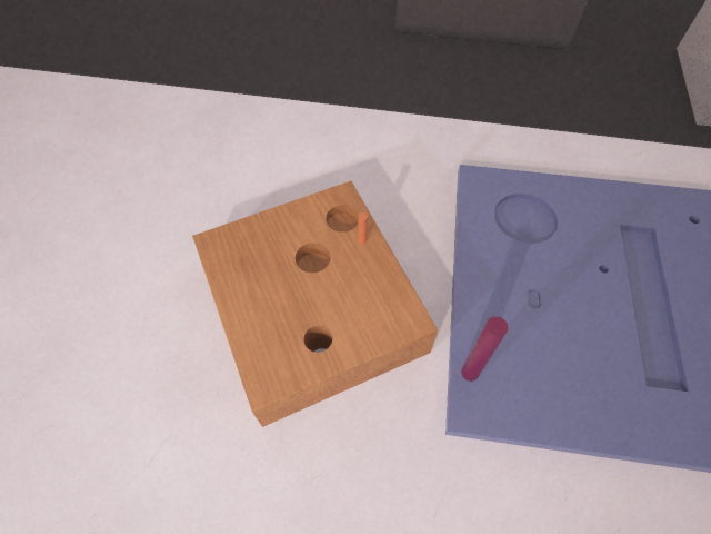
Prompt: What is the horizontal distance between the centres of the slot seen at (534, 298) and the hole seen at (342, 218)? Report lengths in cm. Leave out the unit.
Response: 14

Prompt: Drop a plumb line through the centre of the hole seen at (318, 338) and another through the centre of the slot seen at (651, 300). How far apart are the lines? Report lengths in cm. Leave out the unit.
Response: 22

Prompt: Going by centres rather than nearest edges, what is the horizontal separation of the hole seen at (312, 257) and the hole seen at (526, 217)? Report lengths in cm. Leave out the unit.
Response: 16

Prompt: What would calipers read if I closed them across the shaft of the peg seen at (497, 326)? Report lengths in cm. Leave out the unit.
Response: 1

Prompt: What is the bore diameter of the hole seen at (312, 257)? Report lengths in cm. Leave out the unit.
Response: 2

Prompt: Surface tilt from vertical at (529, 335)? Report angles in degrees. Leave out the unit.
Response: 90

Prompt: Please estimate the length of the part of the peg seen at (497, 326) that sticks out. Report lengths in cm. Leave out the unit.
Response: 7

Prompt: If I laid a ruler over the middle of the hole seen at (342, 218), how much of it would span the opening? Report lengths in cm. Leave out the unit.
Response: 2

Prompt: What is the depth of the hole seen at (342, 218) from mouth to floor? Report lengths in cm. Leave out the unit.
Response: 1

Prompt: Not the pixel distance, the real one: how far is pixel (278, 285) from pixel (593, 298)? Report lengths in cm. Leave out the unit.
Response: 21

